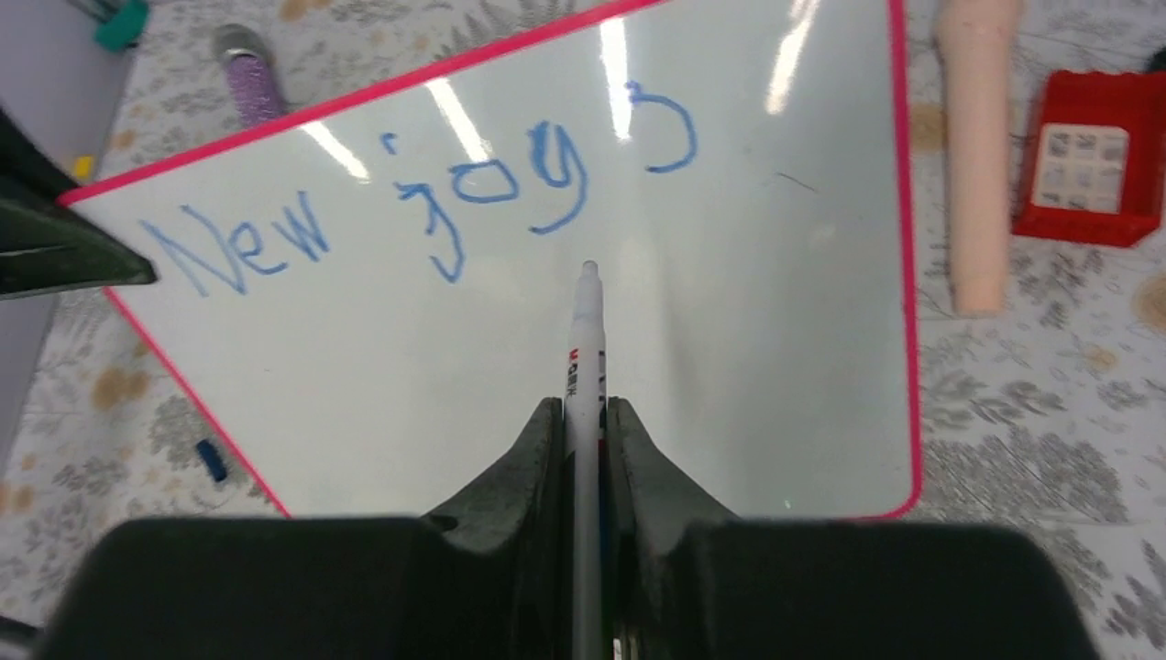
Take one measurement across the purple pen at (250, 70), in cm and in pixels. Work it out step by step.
Actual size ~ 4.3 cm
Edges: (228, 80), (269, 63)
Size in the image = sqrt((269 - 228)**2 + (80 - 63)**2) = 44 px
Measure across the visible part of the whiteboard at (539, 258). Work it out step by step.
Actual size ~ 37.5 cm
Edges: (151, 258), (909, 258)
Size in the image = 909 - 151 = 758 px
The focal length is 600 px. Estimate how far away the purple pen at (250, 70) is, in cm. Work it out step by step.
Distance from the camera = focal length * actual size / size in the image = 600 * 4.3 / 44 = 58.6 cm
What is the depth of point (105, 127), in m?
0.73
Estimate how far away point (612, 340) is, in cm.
30.0
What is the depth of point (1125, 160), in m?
0.37
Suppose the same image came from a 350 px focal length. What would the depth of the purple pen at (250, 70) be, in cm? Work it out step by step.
Distance from the camera = focal length * actual size / size in the image = 350 * 4.3 / 44 = 34.2 cm
